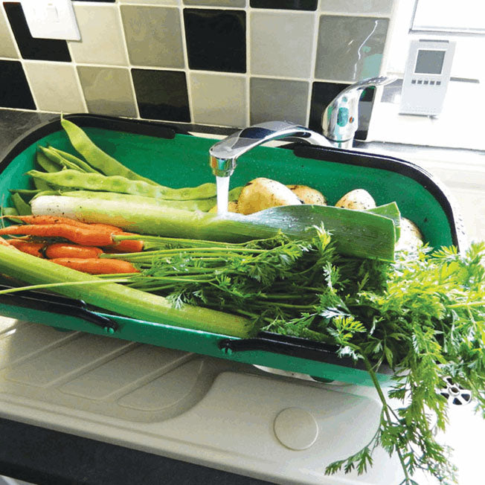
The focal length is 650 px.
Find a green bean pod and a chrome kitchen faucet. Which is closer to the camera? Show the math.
Green bean pod: at (123, 186), depth ~ 83.8 cm
Chrome kitchen faucet: at (270, 131), depth ~ 72.3 cm
Compare the depths: 72.3 < 83.8
Answer: chrome kitchen faucet
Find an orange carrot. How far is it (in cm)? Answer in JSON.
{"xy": [63, 220], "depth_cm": 77.4}
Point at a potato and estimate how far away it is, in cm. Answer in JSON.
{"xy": [265, 196], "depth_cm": 77.5}
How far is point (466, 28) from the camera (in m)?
0.98
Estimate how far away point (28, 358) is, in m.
0.71
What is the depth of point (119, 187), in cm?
83.9
